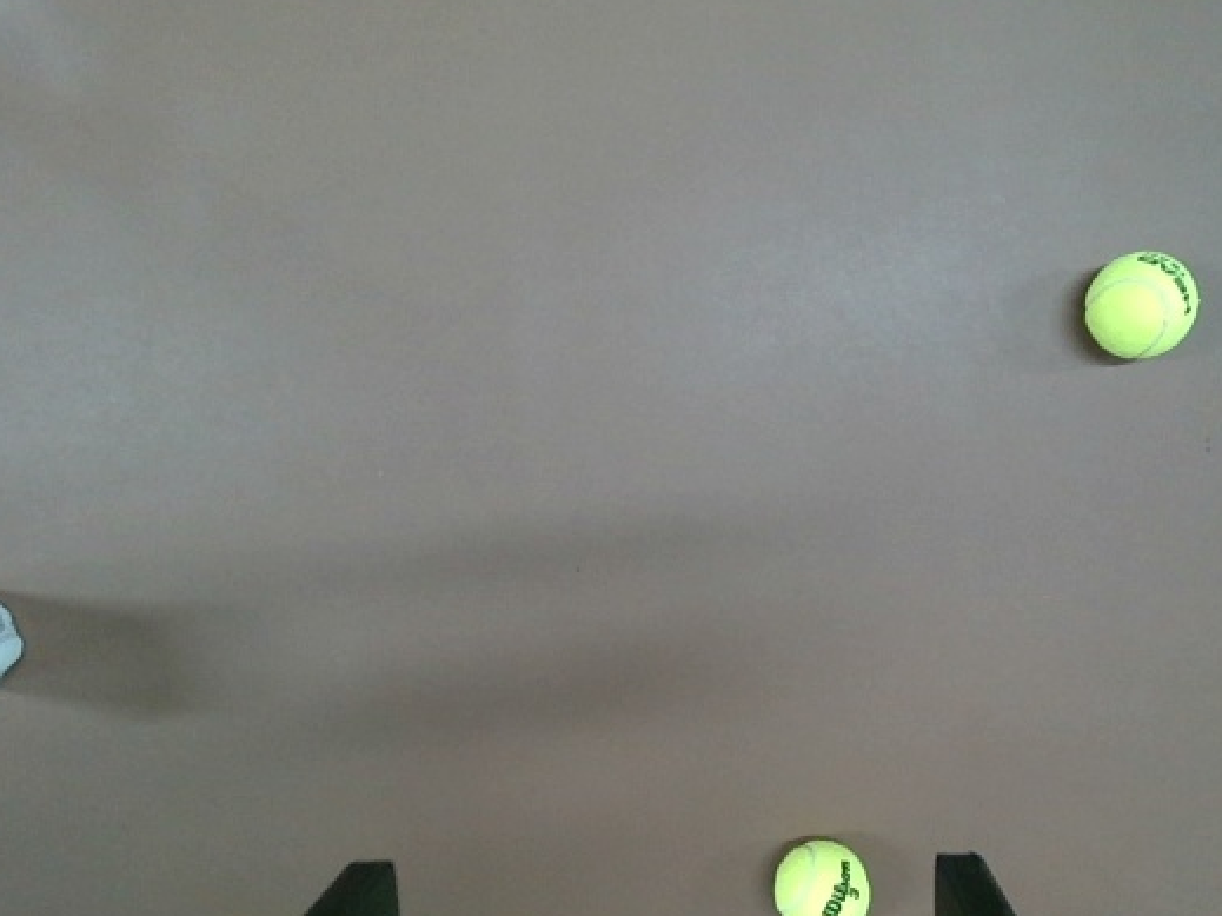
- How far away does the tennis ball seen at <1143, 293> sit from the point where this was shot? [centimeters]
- 56.4 cm
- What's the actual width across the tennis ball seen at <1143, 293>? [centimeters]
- 6.6 cm
